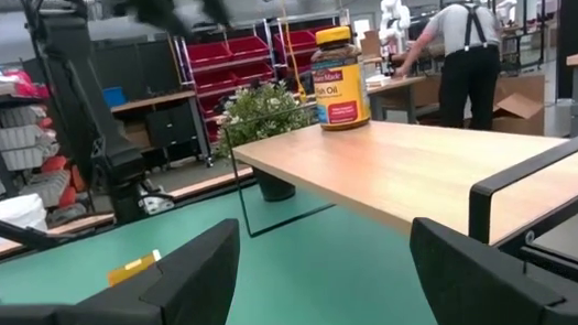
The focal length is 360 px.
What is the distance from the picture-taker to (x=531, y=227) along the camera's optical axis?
190 mm

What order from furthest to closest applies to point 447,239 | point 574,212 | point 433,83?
point 433,83 → point 574,212 → point 447,239

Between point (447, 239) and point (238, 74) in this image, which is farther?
point (238, 74)

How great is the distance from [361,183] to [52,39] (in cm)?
58.7

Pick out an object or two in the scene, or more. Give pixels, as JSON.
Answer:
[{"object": "person", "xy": [465, 47]}]

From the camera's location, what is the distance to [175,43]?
14.062 ft

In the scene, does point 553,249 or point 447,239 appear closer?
point 447,239

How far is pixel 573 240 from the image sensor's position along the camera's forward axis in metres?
0.415

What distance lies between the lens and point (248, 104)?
634mm

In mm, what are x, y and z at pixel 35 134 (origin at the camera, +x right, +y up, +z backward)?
(-1694, 184, -2372)

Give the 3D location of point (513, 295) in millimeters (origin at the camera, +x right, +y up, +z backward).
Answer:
(41, -24, -63)

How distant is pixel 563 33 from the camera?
3610 mm

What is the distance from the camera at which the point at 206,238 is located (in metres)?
0.088

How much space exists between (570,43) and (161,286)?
4679mm

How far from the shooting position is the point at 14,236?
0.597 meters

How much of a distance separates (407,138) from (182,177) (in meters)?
3.646

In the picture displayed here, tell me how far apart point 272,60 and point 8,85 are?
298.2 centimetres

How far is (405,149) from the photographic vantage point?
0.368m
